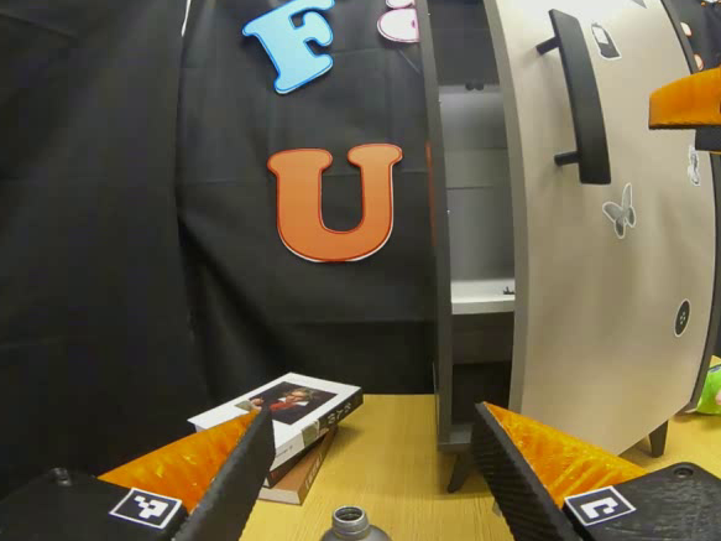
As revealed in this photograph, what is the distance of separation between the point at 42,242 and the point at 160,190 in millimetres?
319

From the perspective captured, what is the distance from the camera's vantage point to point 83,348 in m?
0.689

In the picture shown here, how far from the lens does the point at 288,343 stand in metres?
0.897

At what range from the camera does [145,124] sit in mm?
783

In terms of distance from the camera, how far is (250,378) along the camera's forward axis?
36.76 inches

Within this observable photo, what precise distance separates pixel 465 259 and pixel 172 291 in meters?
0.654

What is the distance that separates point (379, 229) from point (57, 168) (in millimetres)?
726

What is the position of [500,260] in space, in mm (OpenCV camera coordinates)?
(240, -16, 649)

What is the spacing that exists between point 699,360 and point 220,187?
0.987 meters

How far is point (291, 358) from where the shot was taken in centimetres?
90.5

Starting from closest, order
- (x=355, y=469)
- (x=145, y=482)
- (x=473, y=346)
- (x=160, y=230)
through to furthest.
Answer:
(x=145, y=482) < (x=355, y=469) < (x=473, y=346) < (x=160, y=230)

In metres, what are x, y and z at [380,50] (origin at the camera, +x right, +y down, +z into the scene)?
(0.045, -0.637, 0.866)

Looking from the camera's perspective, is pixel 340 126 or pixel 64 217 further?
pixel 340 126

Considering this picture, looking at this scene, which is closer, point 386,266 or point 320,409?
point 320,409

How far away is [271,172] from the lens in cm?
87.4

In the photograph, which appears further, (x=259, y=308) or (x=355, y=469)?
(x=259, y=308)

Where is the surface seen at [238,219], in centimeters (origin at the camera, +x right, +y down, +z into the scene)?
(-28.5, -12.9, 87.9)

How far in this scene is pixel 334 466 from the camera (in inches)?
22.20

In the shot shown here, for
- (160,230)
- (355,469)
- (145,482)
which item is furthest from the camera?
(160,230)

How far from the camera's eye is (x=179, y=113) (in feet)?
2.880

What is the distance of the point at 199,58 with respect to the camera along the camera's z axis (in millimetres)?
883

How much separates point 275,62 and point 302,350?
0.828 m

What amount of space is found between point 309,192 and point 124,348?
1.928 feet
